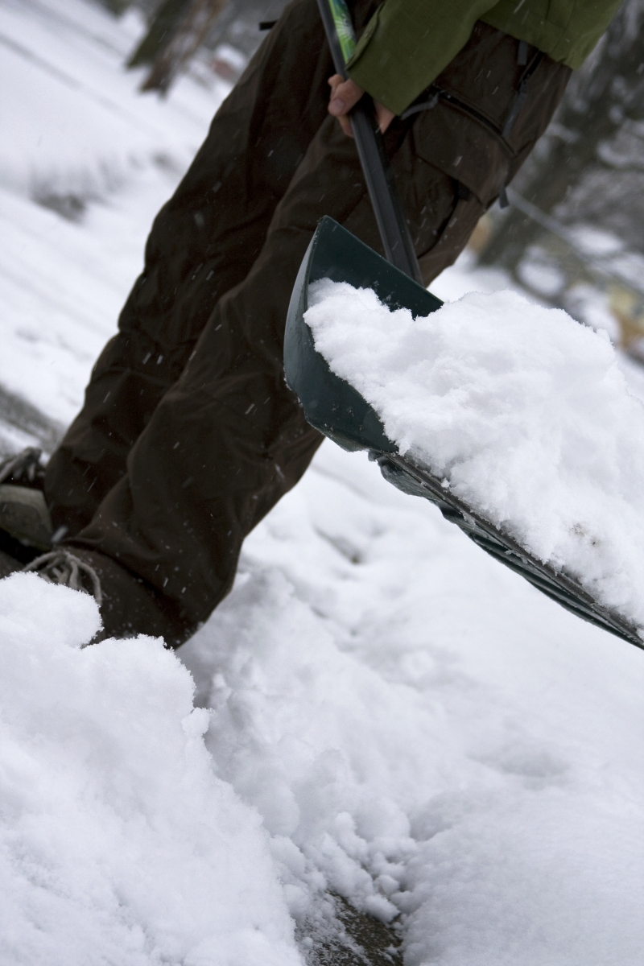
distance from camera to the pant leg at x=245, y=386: 1.55 m.
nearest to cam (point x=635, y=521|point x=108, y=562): Point x=635, y=521.
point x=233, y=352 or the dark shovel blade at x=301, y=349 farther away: Point x=233, y=352.
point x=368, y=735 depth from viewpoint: 1.62 m.
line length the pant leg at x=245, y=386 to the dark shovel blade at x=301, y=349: 0.24 m.
